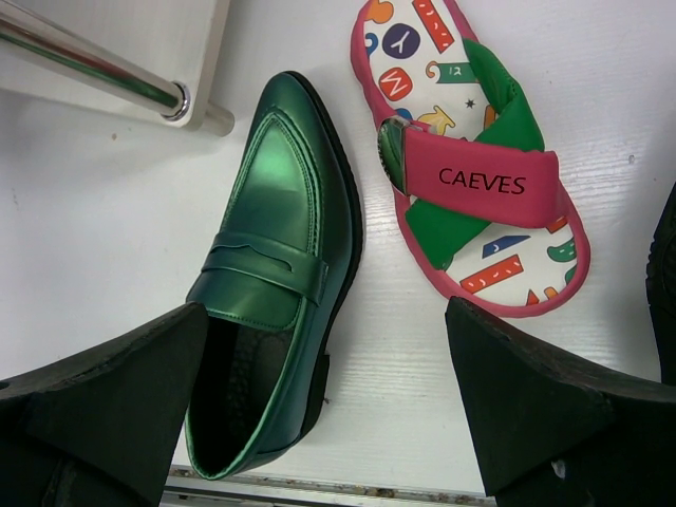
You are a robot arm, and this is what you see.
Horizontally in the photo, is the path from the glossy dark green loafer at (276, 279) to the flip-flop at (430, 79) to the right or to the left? Right.
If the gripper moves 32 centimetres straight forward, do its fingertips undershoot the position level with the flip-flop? No.
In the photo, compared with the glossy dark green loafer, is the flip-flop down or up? Up.
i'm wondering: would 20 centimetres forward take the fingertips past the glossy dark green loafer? Yes.
